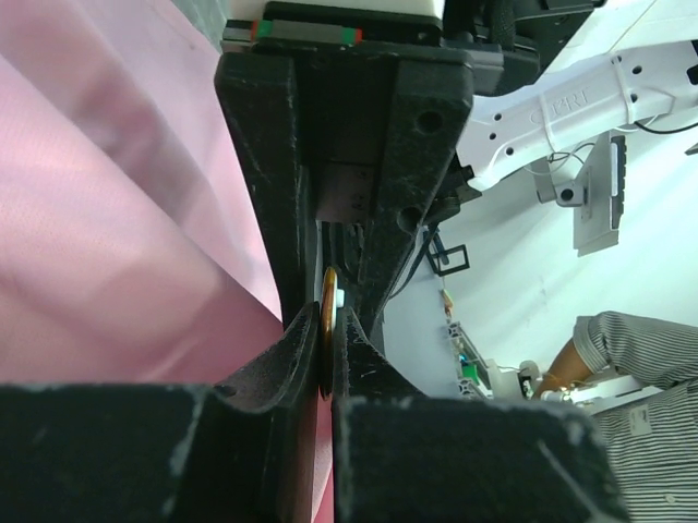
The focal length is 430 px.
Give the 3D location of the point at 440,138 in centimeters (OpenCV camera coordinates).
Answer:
(2.5, -3.4, 11.6)

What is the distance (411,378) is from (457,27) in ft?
1.446

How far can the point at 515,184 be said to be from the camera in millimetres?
1033

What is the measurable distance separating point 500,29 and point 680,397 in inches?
35.03

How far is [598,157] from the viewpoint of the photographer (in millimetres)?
714

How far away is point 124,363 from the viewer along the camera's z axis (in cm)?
16.1

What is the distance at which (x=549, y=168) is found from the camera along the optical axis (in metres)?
0.834

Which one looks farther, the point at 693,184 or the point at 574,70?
the point at 693,184

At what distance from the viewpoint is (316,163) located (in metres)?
0.154

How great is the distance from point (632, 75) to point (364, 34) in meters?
0.354

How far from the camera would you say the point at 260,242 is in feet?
1.005

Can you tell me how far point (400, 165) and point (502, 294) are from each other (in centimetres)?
148.2

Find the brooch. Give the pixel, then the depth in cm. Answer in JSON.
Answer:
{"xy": [328, 320], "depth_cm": 12.5}

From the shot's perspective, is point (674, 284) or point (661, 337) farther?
point (674, 284)

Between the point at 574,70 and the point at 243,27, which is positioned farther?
the point at 574,70

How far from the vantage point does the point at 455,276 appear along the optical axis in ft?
4.409

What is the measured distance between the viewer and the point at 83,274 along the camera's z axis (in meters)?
0.147

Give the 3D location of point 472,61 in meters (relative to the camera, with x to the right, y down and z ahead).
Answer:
(0.033, -0.053, 0.111)
